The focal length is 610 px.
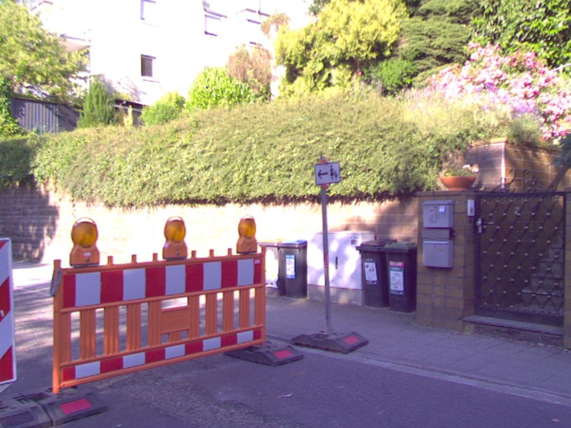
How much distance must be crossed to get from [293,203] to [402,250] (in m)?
2.88

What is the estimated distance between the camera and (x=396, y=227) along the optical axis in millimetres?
8781

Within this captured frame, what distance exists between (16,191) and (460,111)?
1444 centimetres

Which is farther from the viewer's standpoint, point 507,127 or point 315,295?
point 315,295

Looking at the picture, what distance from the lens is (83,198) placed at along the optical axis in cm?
1540

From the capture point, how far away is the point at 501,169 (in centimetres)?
764

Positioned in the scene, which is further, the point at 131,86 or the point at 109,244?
the point at 131,86

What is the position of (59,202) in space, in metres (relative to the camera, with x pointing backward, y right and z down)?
(-15.65, -5.63, -0.27)

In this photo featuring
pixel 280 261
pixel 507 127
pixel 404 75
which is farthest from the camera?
pixel 404 75

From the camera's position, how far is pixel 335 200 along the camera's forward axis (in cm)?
968

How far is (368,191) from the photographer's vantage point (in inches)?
350

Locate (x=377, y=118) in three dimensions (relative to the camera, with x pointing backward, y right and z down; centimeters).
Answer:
(-877, 135, -136)

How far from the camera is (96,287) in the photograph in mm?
11788

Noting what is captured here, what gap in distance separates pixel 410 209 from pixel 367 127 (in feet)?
4.37

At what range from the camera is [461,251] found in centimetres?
691

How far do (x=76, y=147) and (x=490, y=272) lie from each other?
40.6 feet

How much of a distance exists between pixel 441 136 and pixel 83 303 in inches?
242

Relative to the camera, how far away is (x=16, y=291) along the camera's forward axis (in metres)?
12.1

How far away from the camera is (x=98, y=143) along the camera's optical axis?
51.6 feet

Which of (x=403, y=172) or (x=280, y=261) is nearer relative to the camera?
(x=403, y=172)

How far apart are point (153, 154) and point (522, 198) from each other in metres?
8.21

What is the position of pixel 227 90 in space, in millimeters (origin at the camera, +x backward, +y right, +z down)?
(-26155, -2432, -5128)

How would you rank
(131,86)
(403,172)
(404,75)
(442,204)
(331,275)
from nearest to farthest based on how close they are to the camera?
(442,204)
(403,172)
(331,275)
(404,75)
(131,86)
